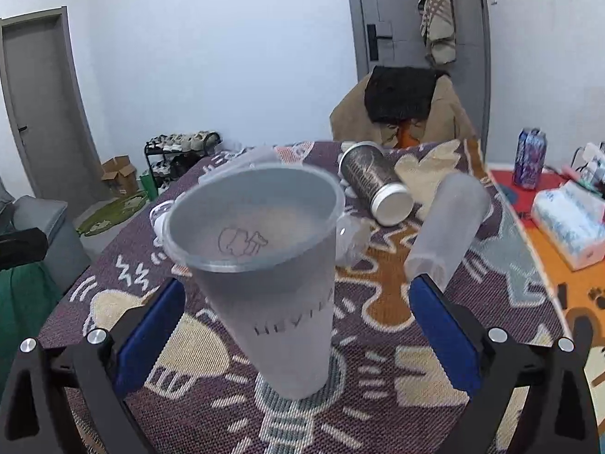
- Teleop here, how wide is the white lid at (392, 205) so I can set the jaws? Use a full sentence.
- The true width of the white lid at (392, 205) is 63 millimetres.
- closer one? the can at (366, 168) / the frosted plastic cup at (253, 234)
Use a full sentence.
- Of the frosted plastic cup at (253, 234) and the can at (366, 168), the one nearer the lens is the frosted plastic cup.
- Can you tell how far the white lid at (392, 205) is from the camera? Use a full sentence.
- The distance between the lens and the white lid at (392, 205) is 384 millimetres.
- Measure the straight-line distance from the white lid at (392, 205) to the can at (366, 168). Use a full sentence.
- The white lid at (392, 205) and the can at (366, 168) are 77 millimetres apart.
